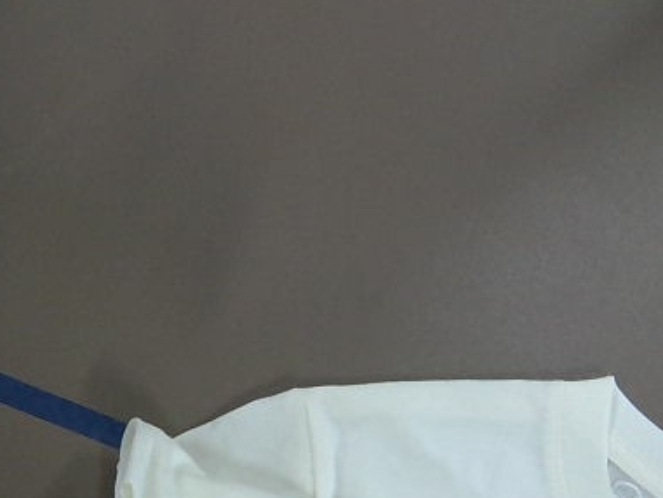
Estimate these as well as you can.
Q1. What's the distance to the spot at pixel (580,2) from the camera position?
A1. It's 40.4 cm away.

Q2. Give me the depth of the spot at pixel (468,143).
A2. Its depth is about 36.7 cm.

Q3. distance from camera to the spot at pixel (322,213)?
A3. The depth is 34.1 cm.

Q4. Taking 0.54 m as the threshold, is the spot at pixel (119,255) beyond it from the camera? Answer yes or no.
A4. no

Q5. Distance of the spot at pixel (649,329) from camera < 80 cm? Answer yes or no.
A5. yes

